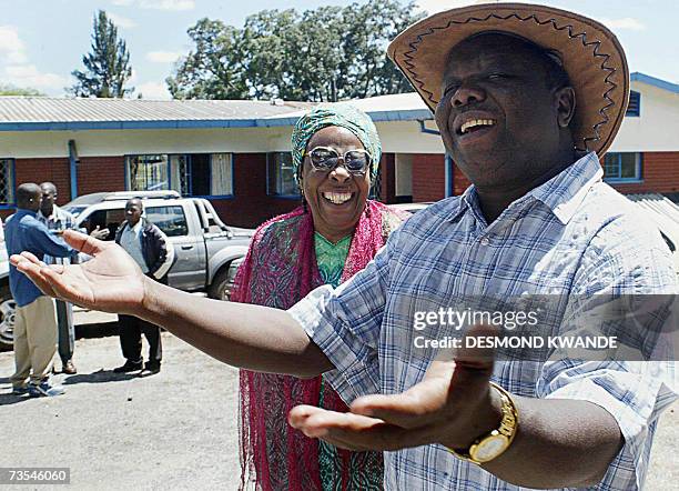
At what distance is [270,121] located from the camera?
63.0 feet

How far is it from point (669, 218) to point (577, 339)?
14.8 metres

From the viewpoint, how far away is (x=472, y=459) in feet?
3.69

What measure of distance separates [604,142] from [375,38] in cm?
4993

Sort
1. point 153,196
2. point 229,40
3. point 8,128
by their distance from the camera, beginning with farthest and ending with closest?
point 229,40 > point 8,128 > point 153,196

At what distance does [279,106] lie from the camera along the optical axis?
23.9 meters

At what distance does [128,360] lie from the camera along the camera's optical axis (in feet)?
26.5

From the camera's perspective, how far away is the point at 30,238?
6.81 m

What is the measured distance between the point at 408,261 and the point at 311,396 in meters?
0.95

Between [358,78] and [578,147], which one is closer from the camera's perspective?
[578,147]

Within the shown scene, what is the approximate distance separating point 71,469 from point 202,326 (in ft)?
14.1

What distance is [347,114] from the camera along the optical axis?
2.98 meters

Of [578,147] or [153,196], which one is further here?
[153,196]

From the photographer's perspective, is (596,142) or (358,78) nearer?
(596,142)

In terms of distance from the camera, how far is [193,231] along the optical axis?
10.4 meters

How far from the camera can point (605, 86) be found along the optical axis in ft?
6.10

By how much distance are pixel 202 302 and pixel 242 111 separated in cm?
2050

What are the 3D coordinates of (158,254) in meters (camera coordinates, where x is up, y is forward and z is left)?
(-0.10, 7.89, 1.86)

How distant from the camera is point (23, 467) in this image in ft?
18.4

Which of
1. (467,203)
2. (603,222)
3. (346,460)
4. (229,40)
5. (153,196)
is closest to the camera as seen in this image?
(603,222)

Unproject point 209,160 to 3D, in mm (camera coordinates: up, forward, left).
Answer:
(2268, 20594, 3483)

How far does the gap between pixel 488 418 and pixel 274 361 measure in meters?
0.91

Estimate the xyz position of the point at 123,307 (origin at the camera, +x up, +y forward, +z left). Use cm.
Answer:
(-14, 171, 48)
